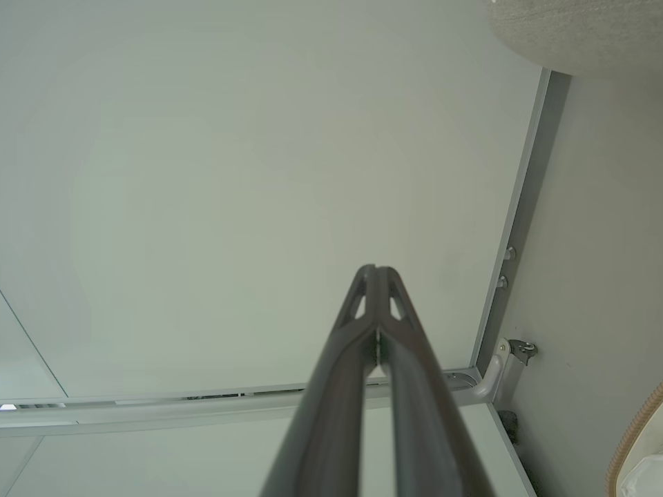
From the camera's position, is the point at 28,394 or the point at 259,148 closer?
the point at 259,148

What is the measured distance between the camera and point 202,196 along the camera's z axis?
71.1 centimetres

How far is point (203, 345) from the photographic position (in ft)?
2.999

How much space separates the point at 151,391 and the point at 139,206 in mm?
573

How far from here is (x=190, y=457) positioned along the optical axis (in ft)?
2.634

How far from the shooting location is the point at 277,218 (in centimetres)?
74.1

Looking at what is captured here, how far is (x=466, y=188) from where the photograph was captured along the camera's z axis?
710 mm

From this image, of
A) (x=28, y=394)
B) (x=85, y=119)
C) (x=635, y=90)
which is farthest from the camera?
(x=28, y=394)

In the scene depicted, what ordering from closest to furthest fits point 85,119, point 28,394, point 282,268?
1. point 85,119
2. point 282,268
3. point 28,394

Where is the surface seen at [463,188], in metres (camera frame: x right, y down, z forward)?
(0.284, -0.130, 0.710)

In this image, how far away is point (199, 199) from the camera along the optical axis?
71.4 cm

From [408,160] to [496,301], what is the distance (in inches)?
21.62

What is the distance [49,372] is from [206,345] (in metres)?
0.410

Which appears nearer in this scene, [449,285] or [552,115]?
[552,115]

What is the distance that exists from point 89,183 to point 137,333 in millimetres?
390

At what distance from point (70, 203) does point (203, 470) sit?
634mm

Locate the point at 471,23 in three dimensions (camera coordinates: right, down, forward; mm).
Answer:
(243, -393, 562)

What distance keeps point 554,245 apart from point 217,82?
748 millimetres

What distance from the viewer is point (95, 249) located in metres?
0.765

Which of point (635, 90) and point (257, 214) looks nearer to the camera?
point (635, 90)

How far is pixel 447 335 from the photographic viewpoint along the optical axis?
3.038 ft

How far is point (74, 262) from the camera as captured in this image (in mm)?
779

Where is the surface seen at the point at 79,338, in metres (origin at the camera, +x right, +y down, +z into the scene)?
(-0.625, 0.225, 0.889)
